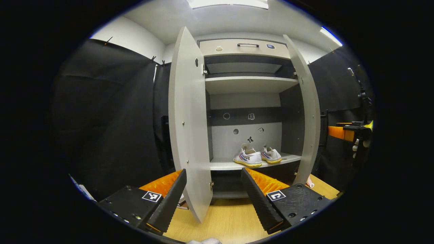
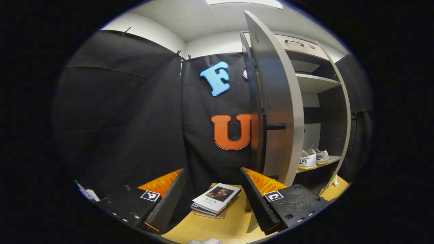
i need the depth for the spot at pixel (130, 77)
~47.9 centimetres.
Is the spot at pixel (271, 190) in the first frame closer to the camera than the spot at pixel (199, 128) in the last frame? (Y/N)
Y.
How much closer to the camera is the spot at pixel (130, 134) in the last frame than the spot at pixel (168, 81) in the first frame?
50.0 centimetres.
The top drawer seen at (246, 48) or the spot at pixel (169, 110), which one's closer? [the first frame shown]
The spot at pixel (169, 110).
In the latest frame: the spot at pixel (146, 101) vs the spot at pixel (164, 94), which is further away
The spot at pixel (164, 94).
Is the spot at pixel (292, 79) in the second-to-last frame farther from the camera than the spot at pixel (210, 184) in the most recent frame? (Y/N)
N.
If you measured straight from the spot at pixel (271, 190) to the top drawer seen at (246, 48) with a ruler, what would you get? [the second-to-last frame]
~62.1 centimetres.
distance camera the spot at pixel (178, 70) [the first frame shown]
~20.2 centimetres.
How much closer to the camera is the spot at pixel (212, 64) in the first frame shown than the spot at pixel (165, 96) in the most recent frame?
25.3 centimetres.
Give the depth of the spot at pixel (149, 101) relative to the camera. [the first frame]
~91.8 centimetres.
